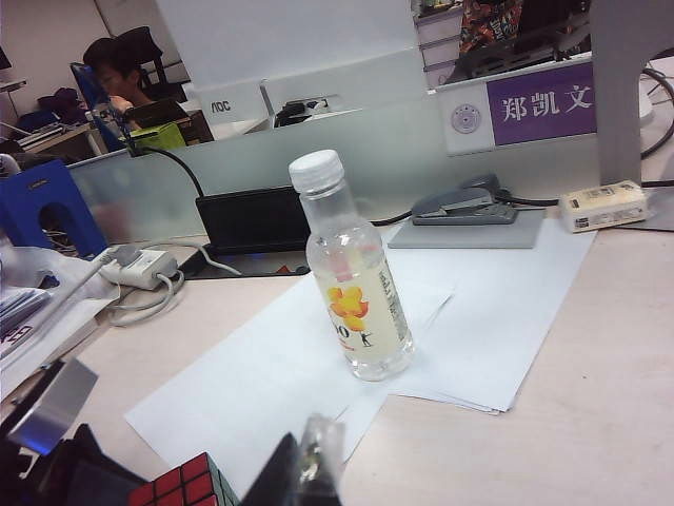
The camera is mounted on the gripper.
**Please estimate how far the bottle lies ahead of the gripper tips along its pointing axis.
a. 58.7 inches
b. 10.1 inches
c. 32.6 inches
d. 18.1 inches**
b

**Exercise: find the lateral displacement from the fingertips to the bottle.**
right: 0.2 inches

